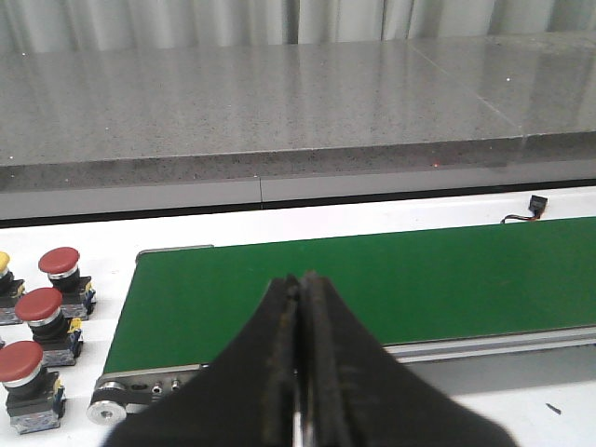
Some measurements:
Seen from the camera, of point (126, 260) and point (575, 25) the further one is point (575, 25).
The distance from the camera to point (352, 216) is 0.65 m.
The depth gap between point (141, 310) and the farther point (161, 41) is 0.77 m.
